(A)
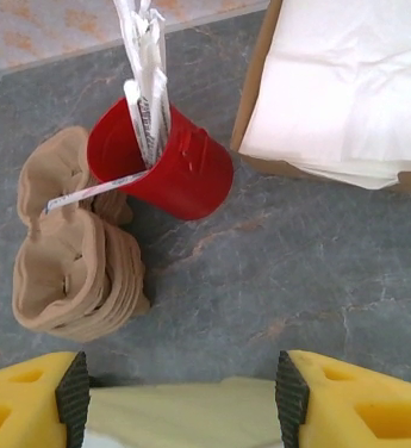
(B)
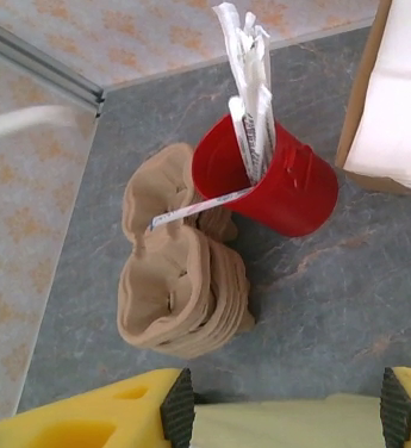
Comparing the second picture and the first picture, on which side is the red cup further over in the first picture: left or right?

Left.

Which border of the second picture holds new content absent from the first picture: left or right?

Left.

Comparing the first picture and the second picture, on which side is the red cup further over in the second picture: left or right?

Right.

